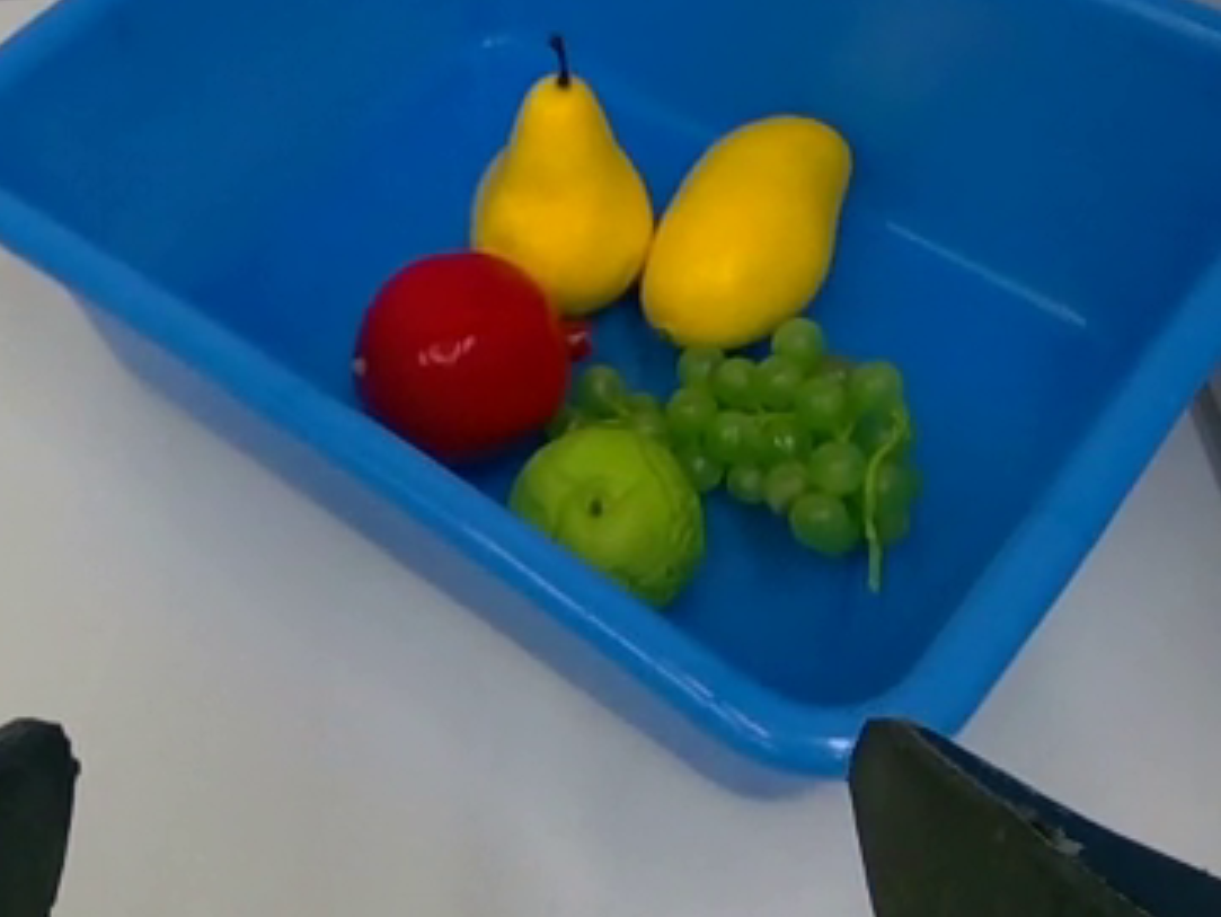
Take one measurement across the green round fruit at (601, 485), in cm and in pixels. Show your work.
Real size ≈ 6.4 cm
Edges: (546, 446), (703, 559)
Size in pixels = √((703 - 546)² + (559 - 446)²) = 193 px
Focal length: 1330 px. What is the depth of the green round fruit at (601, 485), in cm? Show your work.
Distance from the camera = focal length · real size / size in pixels = 1330 · 6.4 / 193 = 44.1 cm
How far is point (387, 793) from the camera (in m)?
0.450
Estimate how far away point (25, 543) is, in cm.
51.1
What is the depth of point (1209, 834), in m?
0.425
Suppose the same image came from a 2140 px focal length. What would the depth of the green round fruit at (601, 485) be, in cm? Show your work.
Distance from the camera = focal length · real size / size in pixels = 2140 · 6.4 / 193 = 71.0 cm
